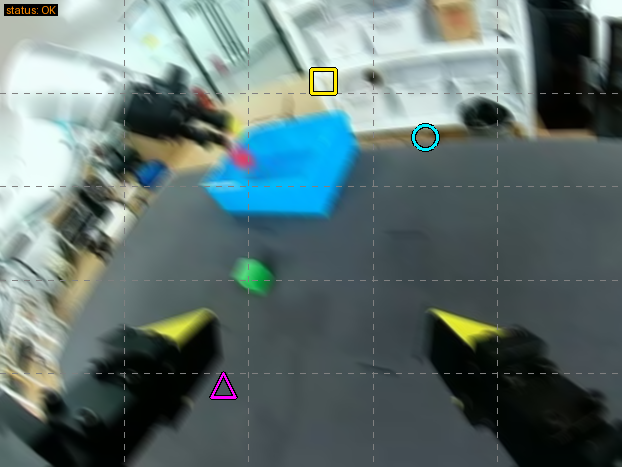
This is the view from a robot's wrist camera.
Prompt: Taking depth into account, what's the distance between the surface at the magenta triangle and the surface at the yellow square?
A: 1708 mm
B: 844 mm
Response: A: 1708 mm

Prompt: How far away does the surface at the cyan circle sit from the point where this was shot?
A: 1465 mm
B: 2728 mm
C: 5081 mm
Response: A: 1465 mm

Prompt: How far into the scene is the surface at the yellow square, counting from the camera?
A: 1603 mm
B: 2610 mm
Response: A: 1603 mm

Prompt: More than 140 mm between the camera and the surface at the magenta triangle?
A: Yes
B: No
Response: A: Yes

